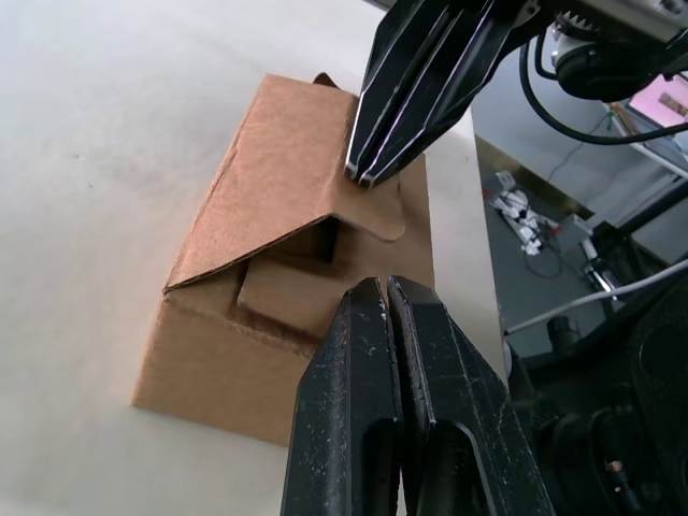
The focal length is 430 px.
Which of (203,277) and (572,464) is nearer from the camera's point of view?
(203,277)

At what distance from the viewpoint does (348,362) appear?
0.213 feet

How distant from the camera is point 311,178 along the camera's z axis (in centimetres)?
10.7

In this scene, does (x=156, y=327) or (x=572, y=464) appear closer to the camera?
(x=156, y=327)

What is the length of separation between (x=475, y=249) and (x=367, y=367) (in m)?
0.208

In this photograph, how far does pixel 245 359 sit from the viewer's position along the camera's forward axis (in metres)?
0.101

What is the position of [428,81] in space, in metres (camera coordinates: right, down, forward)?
(0.024, -0.048, 0.114)

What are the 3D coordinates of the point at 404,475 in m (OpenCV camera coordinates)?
(0.010, 0.033, 0.062)

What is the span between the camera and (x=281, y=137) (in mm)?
116

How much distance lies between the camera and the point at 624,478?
239mm

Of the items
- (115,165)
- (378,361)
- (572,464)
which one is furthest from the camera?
(572,464)

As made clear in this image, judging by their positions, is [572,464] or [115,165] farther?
[572,464]

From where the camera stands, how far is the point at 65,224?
146 mm

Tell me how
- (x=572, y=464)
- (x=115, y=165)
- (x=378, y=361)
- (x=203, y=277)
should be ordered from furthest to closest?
(x=572, y=464) > (x=115, y=165) > (x=203, y=277) > (x=378, y=361)

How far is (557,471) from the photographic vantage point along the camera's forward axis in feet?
0.891

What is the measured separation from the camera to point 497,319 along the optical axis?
224mm

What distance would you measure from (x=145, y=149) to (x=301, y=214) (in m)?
0.119

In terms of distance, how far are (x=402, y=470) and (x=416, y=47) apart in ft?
0.345

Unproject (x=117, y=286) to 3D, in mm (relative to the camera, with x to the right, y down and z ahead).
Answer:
(-76, 10, 142)

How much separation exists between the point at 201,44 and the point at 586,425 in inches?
13.66

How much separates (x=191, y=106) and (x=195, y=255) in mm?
148

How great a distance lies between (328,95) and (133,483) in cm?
11.8

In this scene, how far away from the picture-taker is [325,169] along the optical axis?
0.109m
